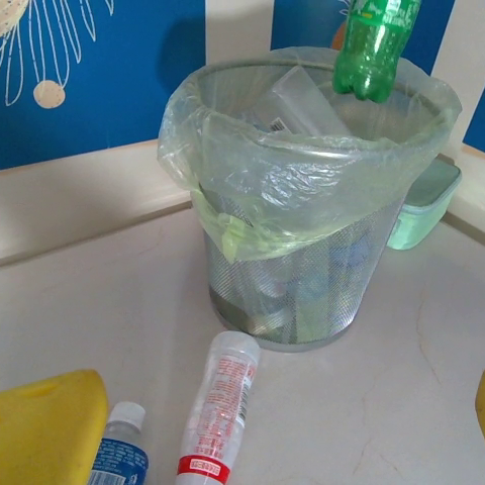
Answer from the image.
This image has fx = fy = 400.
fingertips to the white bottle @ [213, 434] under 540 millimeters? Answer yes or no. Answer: Yes
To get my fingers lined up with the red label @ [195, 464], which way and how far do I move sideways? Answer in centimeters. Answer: Left 7.9 centimeters
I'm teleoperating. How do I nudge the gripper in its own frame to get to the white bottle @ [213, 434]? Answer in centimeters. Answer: Left 6.6 centimeters; down 23.5 centimeters; forward 17.3 centimeters
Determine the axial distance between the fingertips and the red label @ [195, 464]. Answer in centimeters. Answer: 15.1 centimeters
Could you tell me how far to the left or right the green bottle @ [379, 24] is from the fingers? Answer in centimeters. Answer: Right 8.5 centimeters
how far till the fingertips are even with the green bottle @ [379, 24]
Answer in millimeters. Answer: 352 millimeters
